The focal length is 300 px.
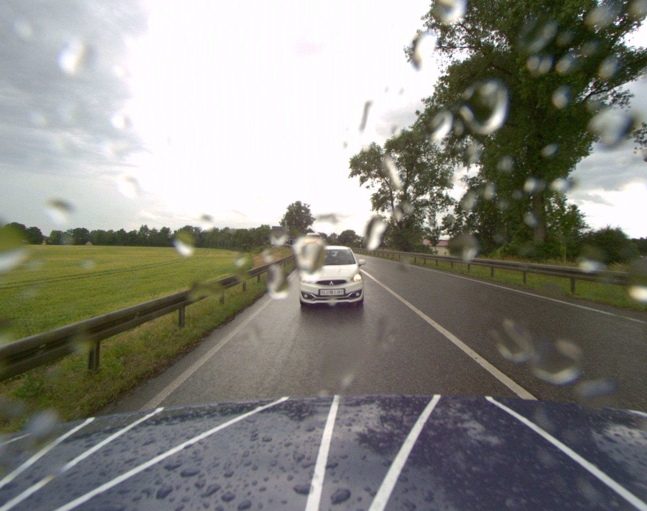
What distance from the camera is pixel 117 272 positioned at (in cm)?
3261

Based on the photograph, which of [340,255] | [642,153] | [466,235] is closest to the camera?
[340,255]

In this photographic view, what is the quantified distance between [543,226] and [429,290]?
67.4 feet

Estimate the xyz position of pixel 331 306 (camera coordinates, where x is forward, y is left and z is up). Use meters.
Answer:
(7.55, -0.24, -1.30)

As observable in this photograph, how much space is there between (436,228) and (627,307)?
28627 mm

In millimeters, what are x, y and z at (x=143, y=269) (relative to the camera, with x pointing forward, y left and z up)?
(36469, 21242, -1585)

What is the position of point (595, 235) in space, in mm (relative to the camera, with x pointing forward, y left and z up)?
(33751, -33030, 2464)

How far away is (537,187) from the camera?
2397 cm

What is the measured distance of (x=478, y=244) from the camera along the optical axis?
50093 millimetres

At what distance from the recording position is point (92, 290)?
67.3 ft

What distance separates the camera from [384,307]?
7572 mm

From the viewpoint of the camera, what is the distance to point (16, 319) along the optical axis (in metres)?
12.5

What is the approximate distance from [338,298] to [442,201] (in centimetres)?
5186

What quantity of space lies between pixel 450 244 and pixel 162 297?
52.0 metres

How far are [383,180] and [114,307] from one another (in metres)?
46.3

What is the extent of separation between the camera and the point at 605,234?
32829 millimetres

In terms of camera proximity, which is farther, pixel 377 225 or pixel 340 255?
pixel 377 225

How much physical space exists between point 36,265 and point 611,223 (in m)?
75.1

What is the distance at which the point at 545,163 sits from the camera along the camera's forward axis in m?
22.2

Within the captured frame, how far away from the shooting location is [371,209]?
52.8 m

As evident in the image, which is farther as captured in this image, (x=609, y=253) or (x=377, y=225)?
(x=377, y=225)

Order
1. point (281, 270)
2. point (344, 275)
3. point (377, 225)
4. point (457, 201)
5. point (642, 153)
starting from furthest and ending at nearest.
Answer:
point (377, 225), point (457, 201), point (642, 153), point (281, 270), point (344, 275)

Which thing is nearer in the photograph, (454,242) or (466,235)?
(466,235)
